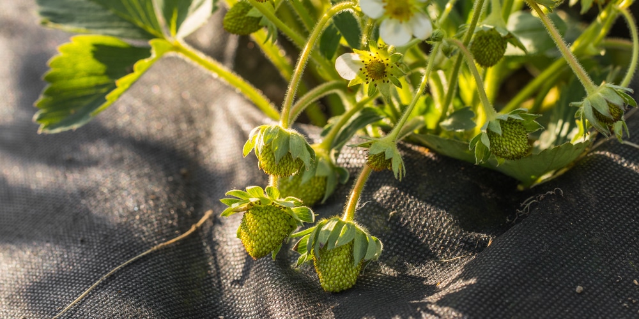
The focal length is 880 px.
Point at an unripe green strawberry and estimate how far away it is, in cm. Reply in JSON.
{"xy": [264, 229], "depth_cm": 29.7}
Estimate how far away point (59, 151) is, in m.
0.42
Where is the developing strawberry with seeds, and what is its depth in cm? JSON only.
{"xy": [266, 218], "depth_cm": 29.8}
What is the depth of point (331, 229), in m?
0.29
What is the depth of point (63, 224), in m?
0.38
